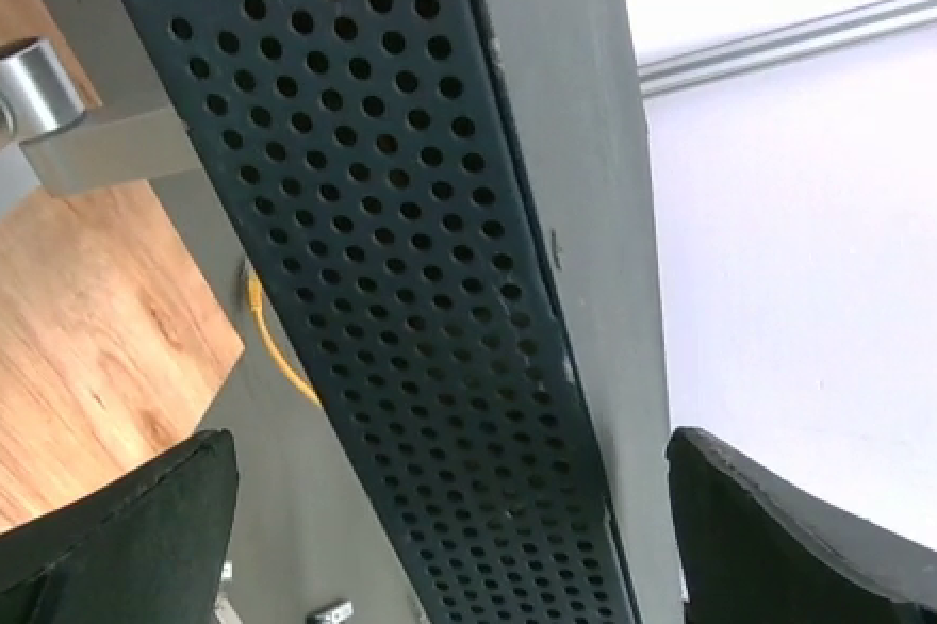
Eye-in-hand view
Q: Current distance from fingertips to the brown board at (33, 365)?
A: 32.9 cm
